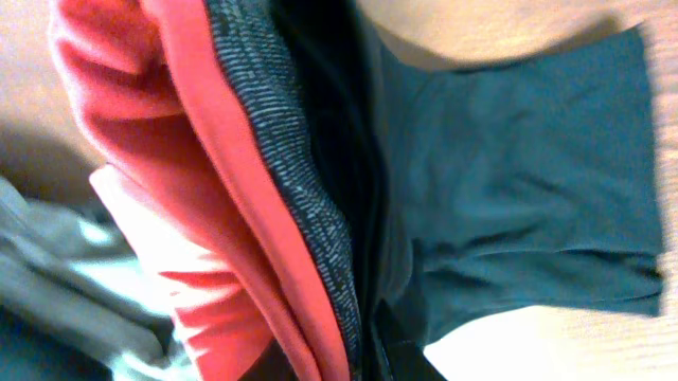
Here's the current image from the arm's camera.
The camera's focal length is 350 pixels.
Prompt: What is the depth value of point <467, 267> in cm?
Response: 26.6 centimeters

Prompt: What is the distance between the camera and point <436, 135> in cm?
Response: 26.2 centimeters

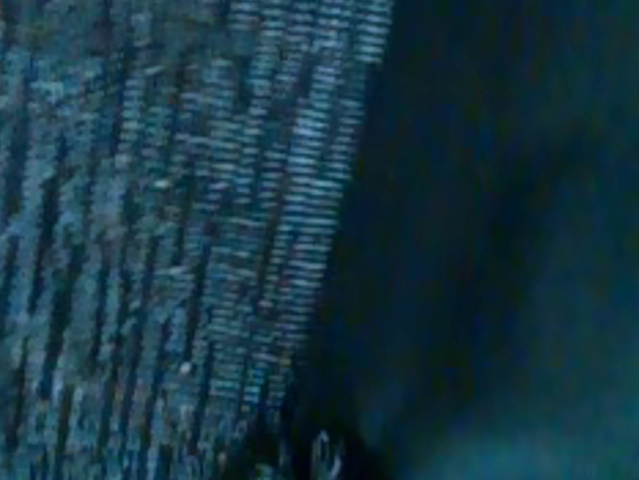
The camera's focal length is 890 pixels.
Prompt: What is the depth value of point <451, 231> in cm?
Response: 9.3 centimeters

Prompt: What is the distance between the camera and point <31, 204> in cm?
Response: 8.8 centimeters

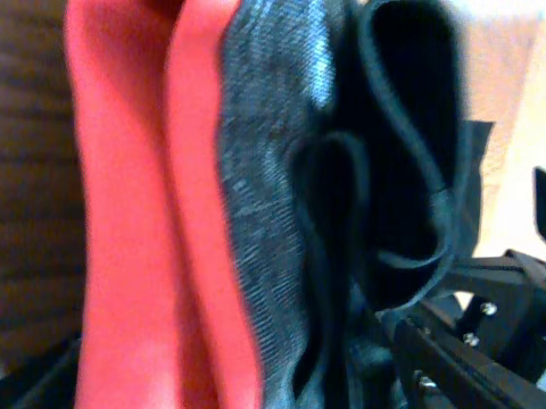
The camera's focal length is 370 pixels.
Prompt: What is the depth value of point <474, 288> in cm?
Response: 21.1 centimeters

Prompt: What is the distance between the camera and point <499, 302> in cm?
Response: 20.7 centimeters

